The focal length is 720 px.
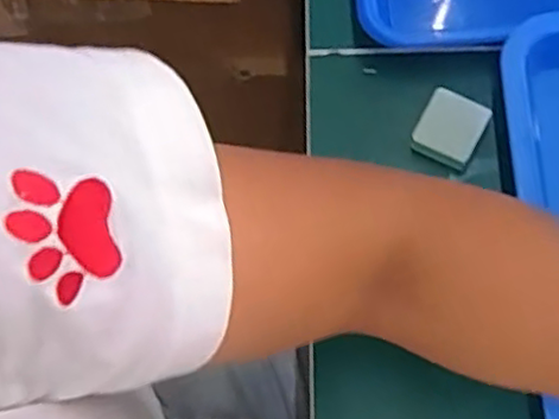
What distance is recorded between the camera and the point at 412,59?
1.537 feet

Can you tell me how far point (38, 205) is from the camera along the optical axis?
0.199 metres

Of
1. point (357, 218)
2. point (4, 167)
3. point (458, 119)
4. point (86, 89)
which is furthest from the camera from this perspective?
point (458, 119)

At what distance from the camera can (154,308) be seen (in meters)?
0.222

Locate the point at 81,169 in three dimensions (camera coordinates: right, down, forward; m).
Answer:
(-0.052, -0.011, 0.210)

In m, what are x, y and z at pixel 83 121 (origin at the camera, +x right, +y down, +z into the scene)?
(-0.053, -0.024, 0.215)

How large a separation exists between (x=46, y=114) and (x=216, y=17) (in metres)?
0.446

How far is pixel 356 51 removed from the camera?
1.559ft

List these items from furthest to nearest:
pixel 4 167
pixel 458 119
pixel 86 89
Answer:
pixel 458 119
pixel 86 89
pixel 4 167

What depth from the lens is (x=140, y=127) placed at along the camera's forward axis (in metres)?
0.223

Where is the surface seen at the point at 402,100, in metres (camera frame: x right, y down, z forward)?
(0.079, -0.070, 0.458)

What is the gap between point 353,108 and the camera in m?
0.464

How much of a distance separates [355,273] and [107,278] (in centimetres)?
10.4

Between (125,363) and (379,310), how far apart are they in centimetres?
10.7

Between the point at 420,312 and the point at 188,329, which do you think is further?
the point at 420,312

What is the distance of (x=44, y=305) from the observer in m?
0.200

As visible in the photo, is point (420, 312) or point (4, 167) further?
point (420, 312)

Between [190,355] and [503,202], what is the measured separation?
0.466 ft

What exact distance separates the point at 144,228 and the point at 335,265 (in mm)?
87

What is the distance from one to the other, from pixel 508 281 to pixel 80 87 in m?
0.172

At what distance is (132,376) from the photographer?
23.9 centimetres

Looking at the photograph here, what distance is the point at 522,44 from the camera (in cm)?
43.2
